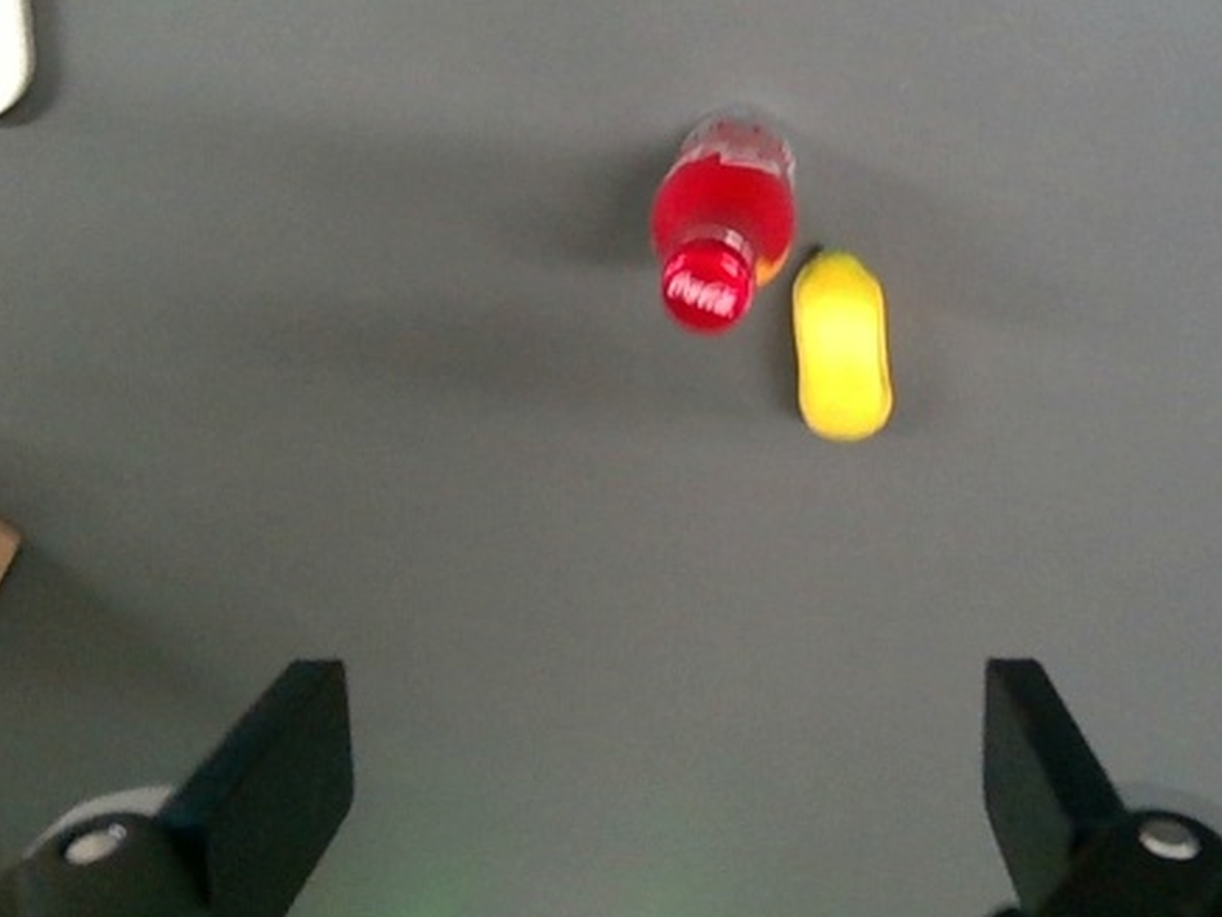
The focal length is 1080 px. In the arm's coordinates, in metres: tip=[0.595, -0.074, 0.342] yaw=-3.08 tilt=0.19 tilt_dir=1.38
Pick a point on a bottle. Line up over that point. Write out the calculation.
Bottle: at (724, 208)
Spot straight below the gripper: (721, 295)
Offset right in the image: about 0.000 m
Offset up in the image: about 0.020 m
Image right, in the arm's axes = (cos(yaw), sin(yaw)) = (cos(-3.08), sin(-3.08)) = (-0.998, -0.062)
Image up, in the arm's axes = (-sin(yaw), cos(yaw)) = (0.062, -0.998)
Move = offset right * image right + offset up * image up = 0.000 * (-0.998, -0.062) + 0.020 * (0.062, -0.998) = (0.001, -0.020) m
Target = tip + move = (0.595, -0.074) + (0.001, -0.020) = (0.596, -0.094) m
Distance to move = sqrt(0.001^2 + (-0.020)^2) = 0.02002 m
Lined up before the move (within 0.02 m)? 0.02002 >= 0.02, so no
